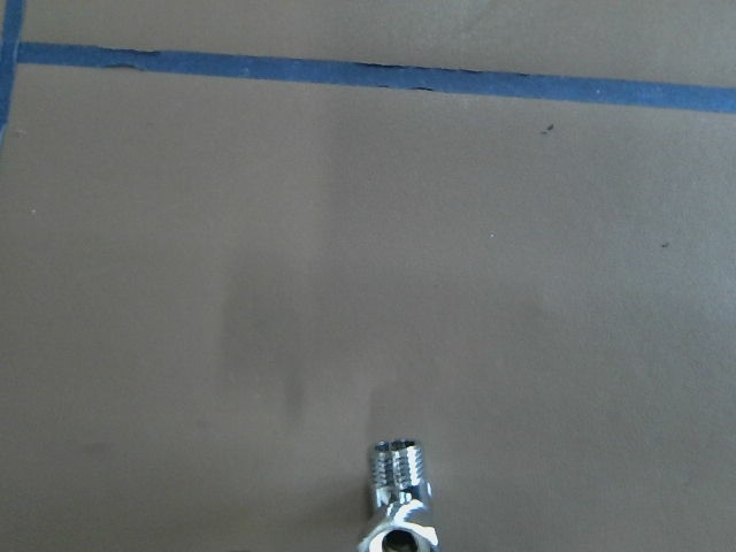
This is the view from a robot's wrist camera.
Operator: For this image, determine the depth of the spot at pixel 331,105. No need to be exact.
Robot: 9 inches, roughly.
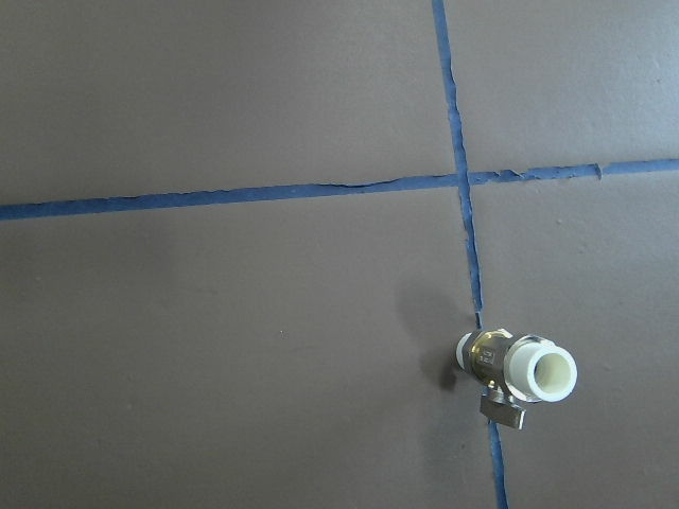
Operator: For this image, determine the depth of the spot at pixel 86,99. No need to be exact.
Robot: 13 inches, roughly.
